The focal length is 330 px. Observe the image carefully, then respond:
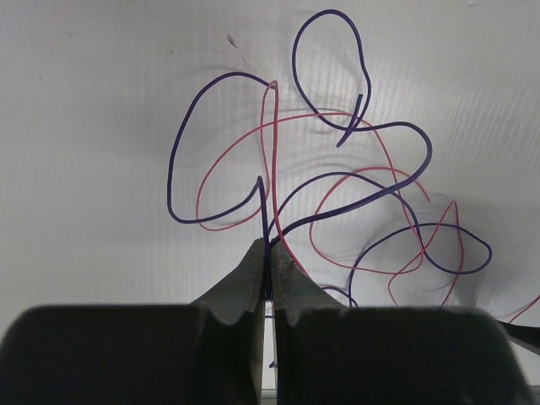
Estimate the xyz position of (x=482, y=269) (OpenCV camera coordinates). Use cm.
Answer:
(16.4, 4.8, 25.5)

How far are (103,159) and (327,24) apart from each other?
15.0 centimetres

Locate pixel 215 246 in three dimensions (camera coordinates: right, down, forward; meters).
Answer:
(-0.038, 0.027, 0.227)

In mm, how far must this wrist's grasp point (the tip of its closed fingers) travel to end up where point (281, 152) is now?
76

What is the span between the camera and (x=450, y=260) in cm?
24.9

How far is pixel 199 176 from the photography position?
0.206m

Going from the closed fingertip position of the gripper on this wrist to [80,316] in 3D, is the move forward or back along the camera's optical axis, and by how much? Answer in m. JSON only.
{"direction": "back", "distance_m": 0.116}

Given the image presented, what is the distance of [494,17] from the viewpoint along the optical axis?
18.4 cm

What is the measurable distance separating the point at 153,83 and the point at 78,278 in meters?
0.143

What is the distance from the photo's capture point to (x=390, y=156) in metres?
0.212

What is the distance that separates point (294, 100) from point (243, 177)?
5.6 centimetres

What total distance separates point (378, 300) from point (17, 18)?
286 millimetres

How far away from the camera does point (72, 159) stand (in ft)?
0.641

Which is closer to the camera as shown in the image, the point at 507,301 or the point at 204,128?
the point at 204,128

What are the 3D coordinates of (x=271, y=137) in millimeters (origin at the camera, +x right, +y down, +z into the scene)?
(0, -42, 201)

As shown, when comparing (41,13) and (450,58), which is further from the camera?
(450,58)

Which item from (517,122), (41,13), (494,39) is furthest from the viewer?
(517,122)

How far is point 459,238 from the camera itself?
0.793 ft

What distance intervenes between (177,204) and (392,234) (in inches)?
5.90

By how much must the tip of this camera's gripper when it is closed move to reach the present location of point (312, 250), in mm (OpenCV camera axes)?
(31, 13, 85)

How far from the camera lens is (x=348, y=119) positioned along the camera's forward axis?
20.0cm

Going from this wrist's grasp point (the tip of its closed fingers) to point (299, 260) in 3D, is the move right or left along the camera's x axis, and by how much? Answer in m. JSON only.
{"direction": "right", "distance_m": 0.022}

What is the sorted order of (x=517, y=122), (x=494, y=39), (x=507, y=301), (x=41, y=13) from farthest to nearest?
1. (x=507, y=301)
2. (x=517, y=122)
3. (x=494, y=39)
4. (x=41, y=13)

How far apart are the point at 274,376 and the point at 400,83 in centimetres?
24.7

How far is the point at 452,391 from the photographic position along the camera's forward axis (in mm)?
29

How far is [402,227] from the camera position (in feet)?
0.765
